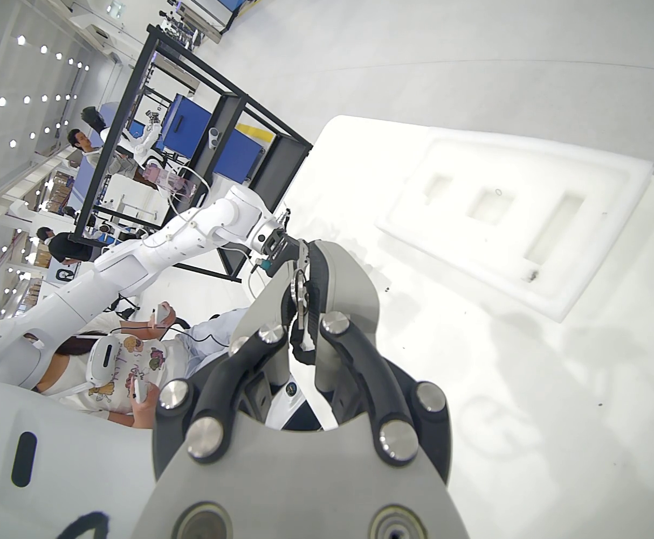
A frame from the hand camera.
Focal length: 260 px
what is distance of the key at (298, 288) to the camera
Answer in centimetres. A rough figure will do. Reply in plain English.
Depth: 11 cm.
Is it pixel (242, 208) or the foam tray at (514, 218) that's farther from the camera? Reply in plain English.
It's pixel (242, 208).
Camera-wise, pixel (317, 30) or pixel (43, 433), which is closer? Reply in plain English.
The nearer one is pixel (43, 433).
